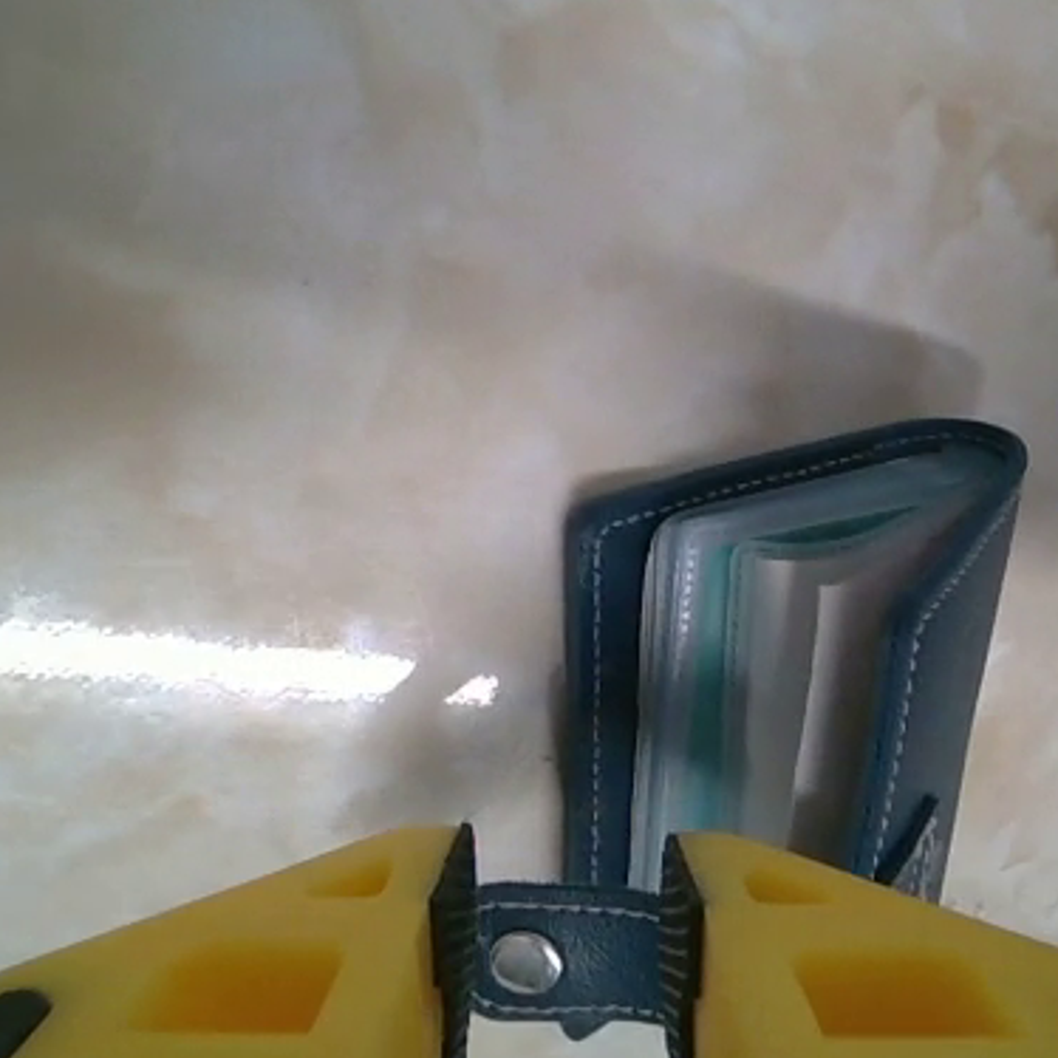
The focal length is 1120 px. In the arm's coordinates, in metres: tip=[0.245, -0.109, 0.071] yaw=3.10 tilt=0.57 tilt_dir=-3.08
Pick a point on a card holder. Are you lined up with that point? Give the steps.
Card holder: pixel (793, 669)
Where the gripper would land: (566, 877)
Gap right in the image ≈ 0.054 m
Gap up in the image ≈ -0.013 m (measured parallel to the ground, though from here the point appears above the landing spot)
Image right, in the arm's axes = (cos(yaw), sin(yaw)) = (cos(3.10), sin(3.10)) = (-0.999, 0.042)
Image up, in the arm's axes = (-sin(yaw), cos(yaw)) = (-0.042, -0.999)
Move = gap right × image right + gap up × image up = 0.054 × (-0.999, 0.042) + (-0.013) × (-0.042, -0.999) = (-0.053, 0.015) m
Goal = tip + move = (0.245, -0.109) + (-0.053, 0.015) = (0.192, -0.094) m
Length of the move = √((-0.053)² + 0.015²) = 0.055 m
Lined up (within 0.02 m)? 0.055 ≥ 0.02, so no
